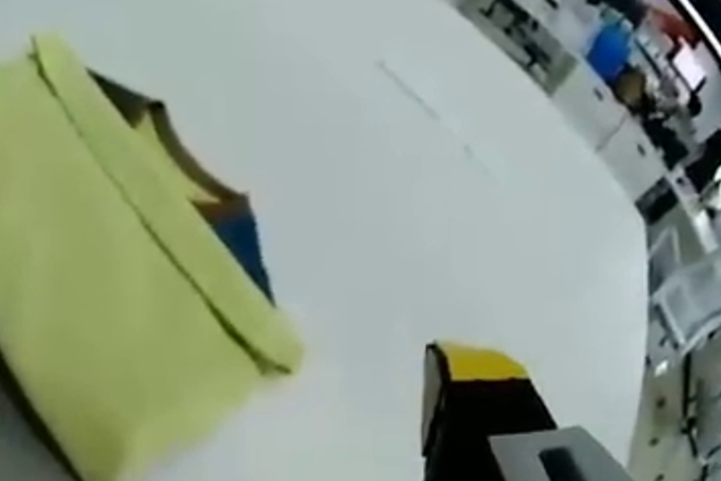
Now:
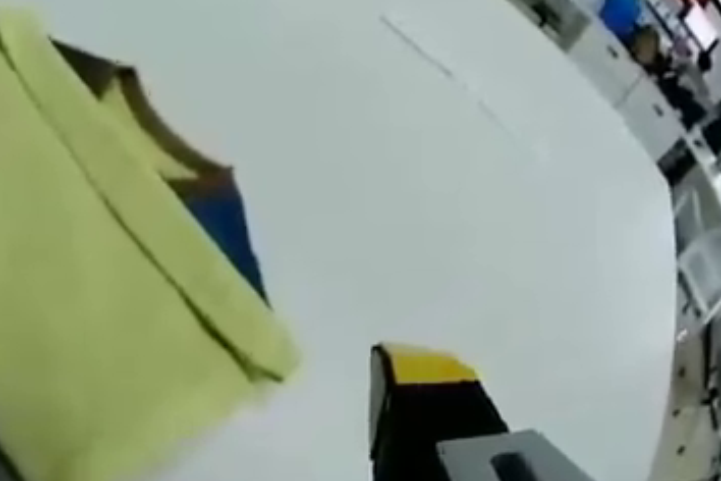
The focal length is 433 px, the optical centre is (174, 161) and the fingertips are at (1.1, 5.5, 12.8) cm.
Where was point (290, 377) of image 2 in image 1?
[296, 370]
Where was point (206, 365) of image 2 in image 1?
[225, 361]
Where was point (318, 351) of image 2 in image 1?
[321, 349]
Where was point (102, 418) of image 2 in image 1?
[135, 407]
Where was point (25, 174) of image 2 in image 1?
[70, 193]
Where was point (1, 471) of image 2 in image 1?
[48, 455]
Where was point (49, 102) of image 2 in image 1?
[89, 129]
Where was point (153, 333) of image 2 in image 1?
[181, 334]
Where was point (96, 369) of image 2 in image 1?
[134, 364]
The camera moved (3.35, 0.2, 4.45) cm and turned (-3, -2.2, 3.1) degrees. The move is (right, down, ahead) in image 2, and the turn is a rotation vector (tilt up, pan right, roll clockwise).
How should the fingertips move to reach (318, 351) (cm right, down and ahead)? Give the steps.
Match in image 1: (321, 349)
Lens distortion: too large to triangulate
Depth by eye ≈ 24.2 cm
Right of the camera ≈ 9.1 cm
Down from the camera ≈ 11.9 cm
From the fingertips = (right, down, depth) − fingertips = (9.1, 11.9, 24.2) − (1.1, 5.5, 12.8) = (8.0, 6.4, 11.4) cm
If I closed now, would that point be between the fingertips? no
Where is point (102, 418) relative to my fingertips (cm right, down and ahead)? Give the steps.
Match in image 1: (135, 407)
Lens distortion: too large to triangulate
Depth by eye ≈ 19.5 cm
Right of the camera ≈ -3.7 cm
Down from the camera ≈ 13.4 cm
From the fingertips = (right, down, depth) − fingertips = (-3.7, 13.4, 19.5) − (1.1, 5.5, 12.8) = (-4.8, 7.9, 6.7) cm
If I closed now, would that point be between the fingertips? no
